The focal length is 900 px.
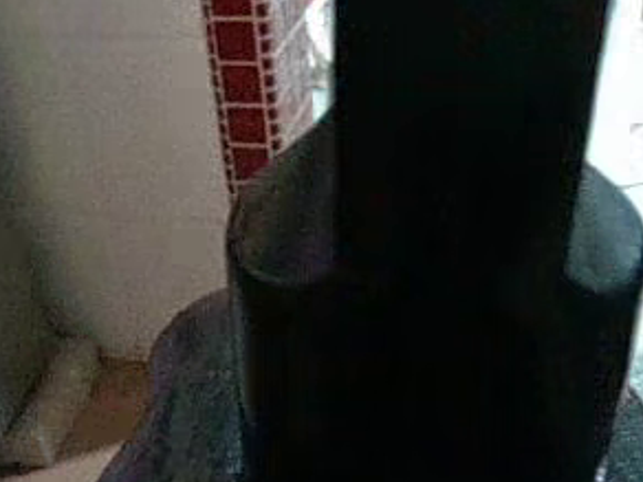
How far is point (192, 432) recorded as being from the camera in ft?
0.22

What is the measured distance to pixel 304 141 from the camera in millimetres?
65

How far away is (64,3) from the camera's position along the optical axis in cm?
101.5

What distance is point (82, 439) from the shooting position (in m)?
1.17

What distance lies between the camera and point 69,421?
117.4 centimetres

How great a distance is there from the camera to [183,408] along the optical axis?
0.07m
